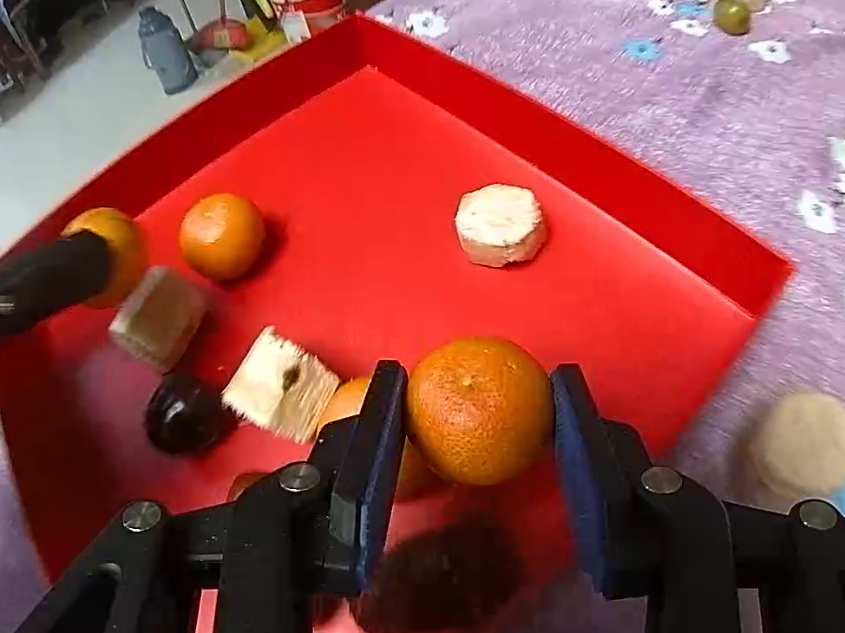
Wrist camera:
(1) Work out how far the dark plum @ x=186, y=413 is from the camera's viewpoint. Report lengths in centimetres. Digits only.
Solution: 14.1
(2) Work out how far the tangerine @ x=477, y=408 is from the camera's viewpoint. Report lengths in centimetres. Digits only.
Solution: 10.3
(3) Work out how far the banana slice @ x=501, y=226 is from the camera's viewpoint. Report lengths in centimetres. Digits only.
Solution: 17.8
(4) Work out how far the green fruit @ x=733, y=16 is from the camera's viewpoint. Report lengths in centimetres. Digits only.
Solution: 27.2
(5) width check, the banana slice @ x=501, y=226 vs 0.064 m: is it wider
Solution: No
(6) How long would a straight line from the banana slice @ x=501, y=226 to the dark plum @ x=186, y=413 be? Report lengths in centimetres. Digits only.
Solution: 11.9
